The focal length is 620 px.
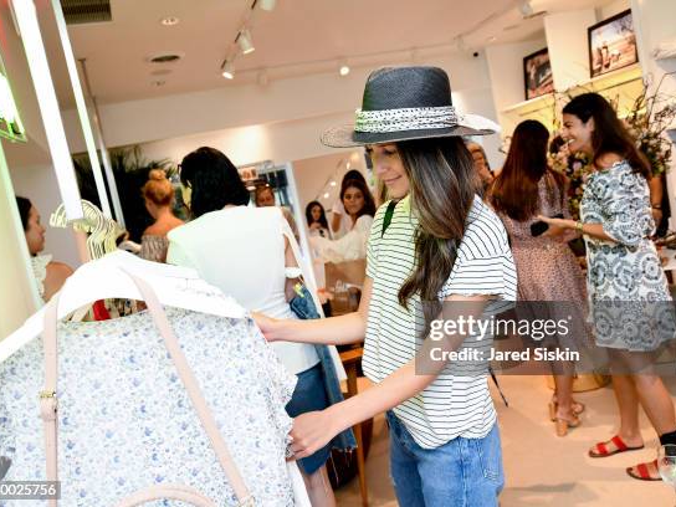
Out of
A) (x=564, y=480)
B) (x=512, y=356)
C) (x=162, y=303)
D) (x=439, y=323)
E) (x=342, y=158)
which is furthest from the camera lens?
(x=342, y=158)

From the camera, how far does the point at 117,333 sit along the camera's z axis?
3.33 ft

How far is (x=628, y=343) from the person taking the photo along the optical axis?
275 cm

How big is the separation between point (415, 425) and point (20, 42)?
3.37 m

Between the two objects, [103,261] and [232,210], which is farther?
[232,210]

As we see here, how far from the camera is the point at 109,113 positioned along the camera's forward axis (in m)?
6.55

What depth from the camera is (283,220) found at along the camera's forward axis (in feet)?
7.41

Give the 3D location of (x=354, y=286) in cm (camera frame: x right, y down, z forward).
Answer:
(10, 20, 370)

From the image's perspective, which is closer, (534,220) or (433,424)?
(433,424)

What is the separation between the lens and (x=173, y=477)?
102cm

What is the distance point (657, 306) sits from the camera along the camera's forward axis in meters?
2.74

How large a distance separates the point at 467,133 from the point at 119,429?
3.01 feet

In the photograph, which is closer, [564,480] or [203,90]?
[564,480]

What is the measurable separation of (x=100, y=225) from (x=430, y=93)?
82 centimetres

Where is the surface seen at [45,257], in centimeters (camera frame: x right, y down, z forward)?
(-108, 2, 231)

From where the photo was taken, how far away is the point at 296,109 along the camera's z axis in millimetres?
7175

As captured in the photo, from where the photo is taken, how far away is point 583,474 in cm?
291

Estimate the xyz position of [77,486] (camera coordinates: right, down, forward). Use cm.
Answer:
(-41, 37, 99)

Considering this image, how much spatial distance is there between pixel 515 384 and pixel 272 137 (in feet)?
14.4

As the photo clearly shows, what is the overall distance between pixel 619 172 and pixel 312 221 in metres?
4.47

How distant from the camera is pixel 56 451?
91 centimetres

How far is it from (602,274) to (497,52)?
5.41 metres

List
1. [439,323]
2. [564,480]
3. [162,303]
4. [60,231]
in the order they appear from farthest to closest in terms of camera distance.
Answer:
[60,231] > [564,480] > [439,323] > [162,303]
